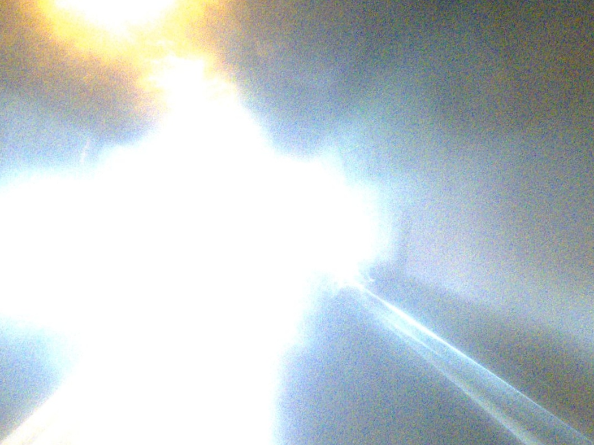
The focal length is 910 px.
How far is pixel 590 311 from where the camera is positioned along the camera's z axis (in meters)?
9.92

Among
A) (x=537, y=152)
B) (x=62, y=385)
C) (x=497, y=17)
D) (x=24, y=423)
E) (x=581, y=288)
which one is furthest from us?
(x=497, y=17)

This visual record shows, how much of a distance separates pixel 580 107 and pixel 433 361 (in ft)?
10.7

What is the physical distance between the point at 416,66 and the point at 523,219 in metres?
6.06

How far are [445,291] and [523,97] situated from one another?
5.43 metres

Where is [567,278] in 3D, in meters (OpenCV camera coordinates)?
(3.07, 0.60, 10.40)

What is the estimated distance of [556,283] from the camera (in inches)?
427

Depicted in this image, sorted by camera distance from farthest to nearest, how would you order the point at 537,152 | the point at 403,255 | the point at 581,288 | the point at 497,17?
1. the point at 403,255
2. the point at 497,17
3. the point at 537,152
4. the point at 581,288

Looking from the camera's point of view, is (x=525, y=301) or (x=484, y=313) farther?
(x=484, y=313)

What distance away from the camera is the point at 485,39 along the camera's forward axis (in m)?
13.4

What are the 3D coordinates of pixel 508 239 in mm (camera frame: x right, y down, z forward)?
(3090, 230, 13374)

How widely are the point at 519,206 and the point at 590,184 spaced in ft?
10.5

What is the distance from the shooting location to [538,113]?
12.0 meters

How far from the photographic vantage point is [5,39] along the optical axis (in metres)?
17.7

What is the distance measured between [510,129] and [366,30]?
17.5 feet

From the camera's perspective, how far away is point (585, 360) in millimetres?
9014

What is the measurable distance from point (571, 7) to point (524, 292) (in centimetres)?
391

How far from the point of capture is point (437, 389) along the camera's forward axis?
8.98m

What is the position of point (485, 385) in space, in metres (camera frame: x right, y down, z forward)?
(1.70, 1.40, 8.24)

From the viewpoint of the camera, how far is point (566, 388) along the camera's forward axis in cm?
775

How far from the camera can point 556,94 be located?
11383mm

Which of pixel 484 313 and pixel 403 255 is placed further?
pixel 403 255
